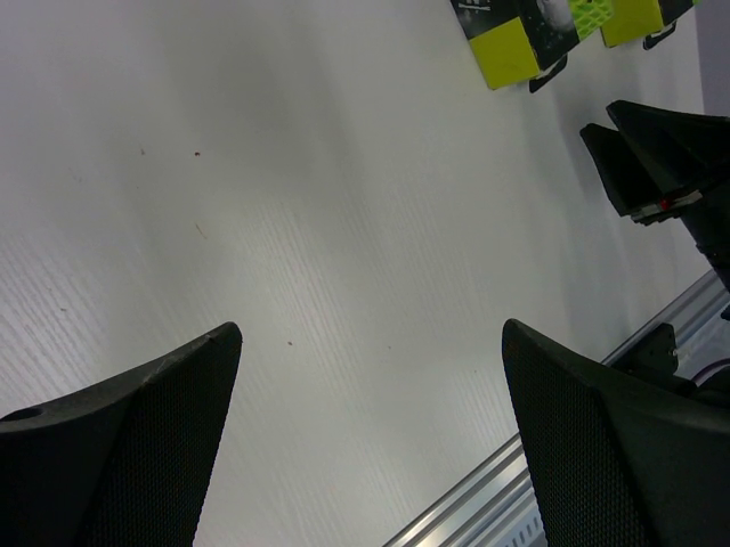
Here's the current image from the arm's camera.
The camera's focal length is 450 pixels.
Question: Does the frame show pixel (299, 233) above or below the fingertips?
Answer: above

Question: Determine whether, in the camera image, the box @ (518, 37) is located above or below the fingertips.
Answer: above

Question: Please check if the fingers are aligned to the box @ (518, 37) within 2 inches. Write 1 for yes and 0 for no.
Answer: 0

